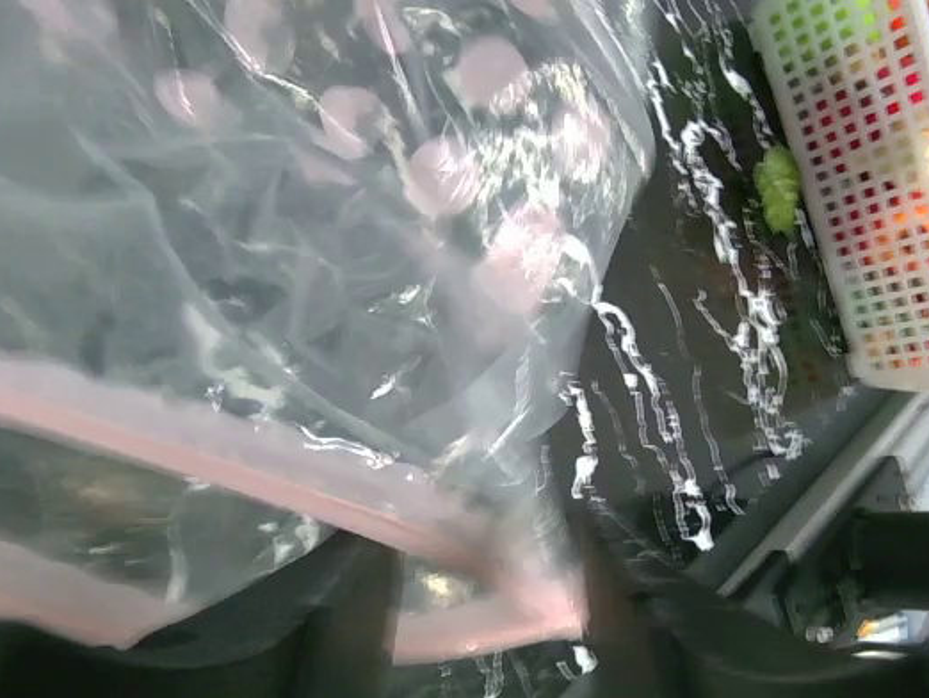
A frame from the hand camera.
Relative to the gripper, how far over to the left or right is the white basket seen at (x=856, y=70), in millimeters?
right: 216
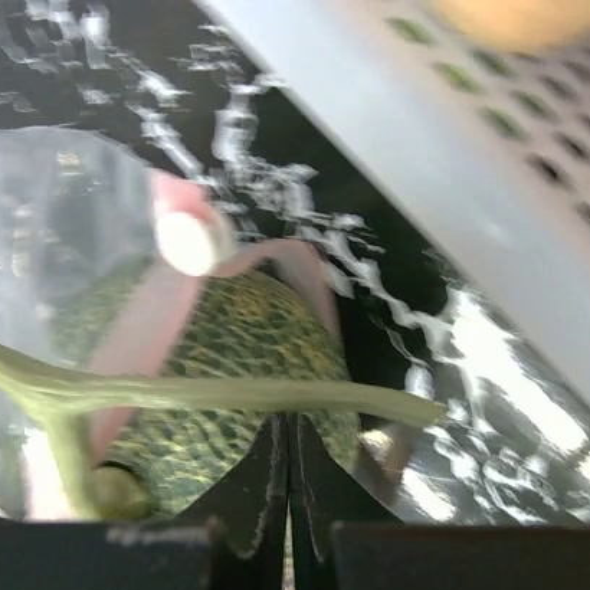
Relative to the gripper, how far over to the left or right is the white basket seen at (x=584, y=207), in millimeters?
right: 44
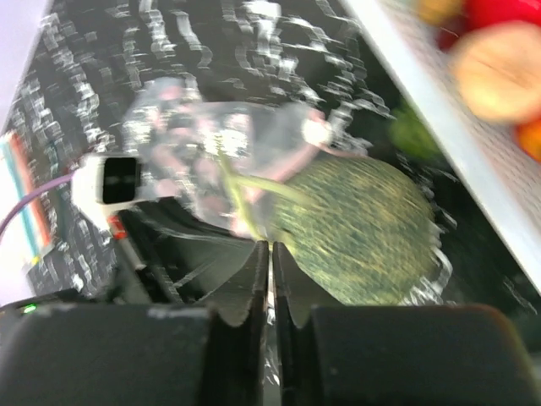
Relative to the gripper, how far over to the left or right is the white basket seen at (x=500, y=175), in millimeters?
right: 113
